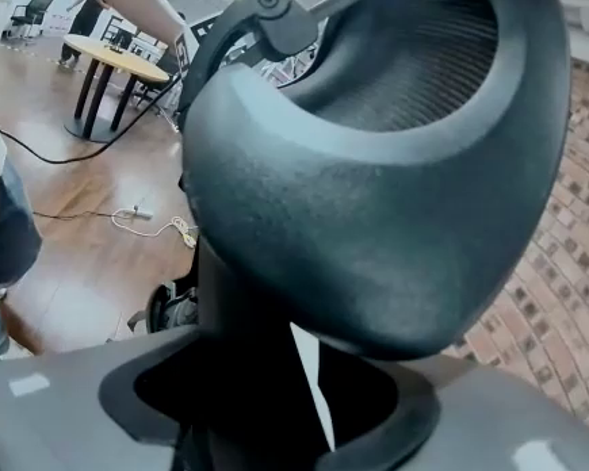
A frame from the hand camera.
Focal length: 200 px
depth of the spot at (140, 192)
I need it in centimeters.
Roughly 134.6 centimeters

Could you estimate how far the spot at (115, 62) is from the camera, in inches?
Roughly 35.1 inches

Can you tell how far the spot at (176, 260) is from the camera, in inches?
Roughly 49.0 inches

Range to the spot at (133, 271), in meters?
Roughly 0.957 meters

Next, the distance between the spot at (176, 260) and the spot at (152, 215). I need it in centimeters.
Roughly 42.1 centimeters

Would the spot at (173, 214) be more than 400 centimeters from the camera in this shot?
No

